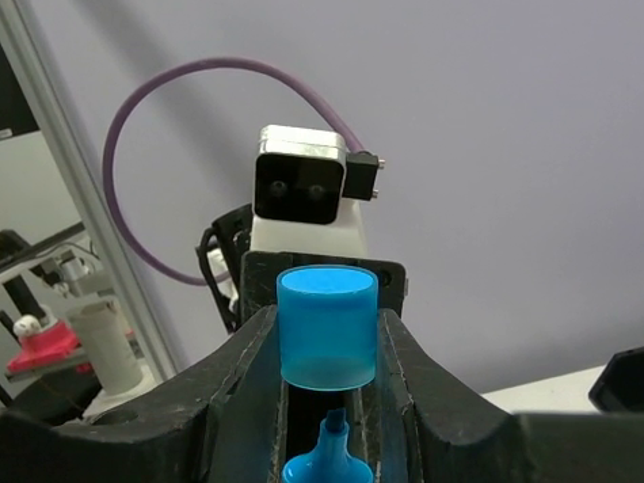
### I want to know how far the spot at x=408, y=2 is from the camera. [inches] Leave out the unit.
25.3

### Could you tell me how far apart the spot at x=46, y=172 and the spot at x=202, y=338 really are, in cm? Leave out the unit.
162.6

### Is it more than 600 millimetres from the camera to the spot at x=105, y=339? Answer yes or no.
Yes.

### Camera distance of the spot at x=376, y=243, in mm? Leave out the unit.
740

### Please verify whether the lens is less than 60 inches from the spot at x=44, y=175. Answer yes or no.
No.

